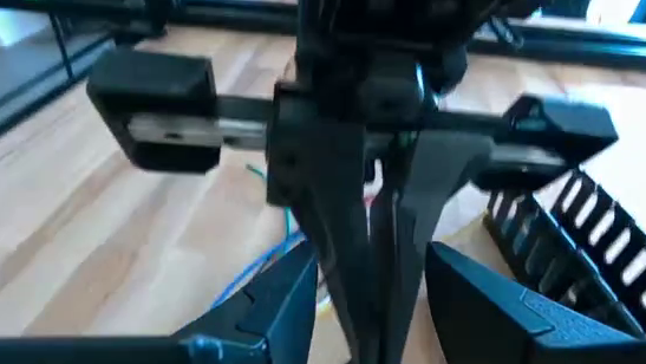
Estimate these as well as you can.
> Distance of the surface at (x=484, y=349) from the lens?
Approx. 6.9 cm
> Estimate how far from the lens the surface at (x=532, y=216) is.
Approx. 19.7 cm
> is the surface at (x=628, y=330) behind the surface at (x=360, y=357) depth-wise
Yes
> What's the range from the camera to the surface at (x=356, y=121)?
Approx. 12.9 cm
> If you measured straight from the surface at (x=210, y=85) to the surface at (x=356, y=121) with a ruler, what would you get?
Approx. 5.0 cm
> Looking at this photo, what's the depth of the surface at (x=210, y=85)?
Approx. 13.0 cm
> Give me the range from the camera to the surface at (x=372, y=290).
Approx. 11.3 cm
